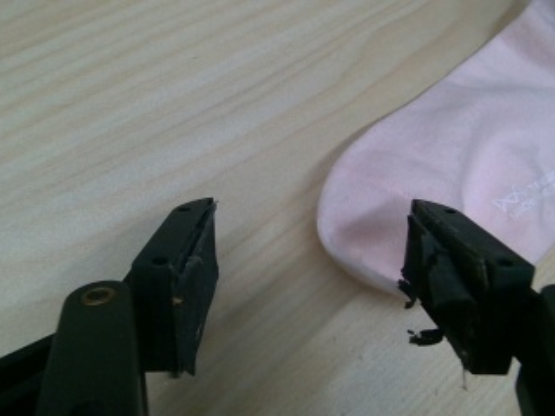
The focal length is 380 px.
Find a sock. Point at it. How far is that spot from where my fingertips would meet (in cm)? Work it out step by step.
Where the fingertips would meet: pixel (311, 233), depth: about 11.4 cm
Sock: pixel (515, 143), depth: about 14.6 cm
Forward = object depth - fingertip depth = 14.6 - 11.4 = 3.2 cm
Right of the fingertips: about 8.3 cm
Down from the fingertips: about -3.3 cm
Total distance = sqrt(forward^2 + right^2 + down^2) = sqrt(3.2^2 + 8.3^2 + (-3.3)^2) = 9.5 cm
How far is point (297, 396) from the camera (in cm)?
11.0
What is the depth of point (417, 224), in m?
0.092
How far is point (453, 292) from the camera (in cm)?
7.2
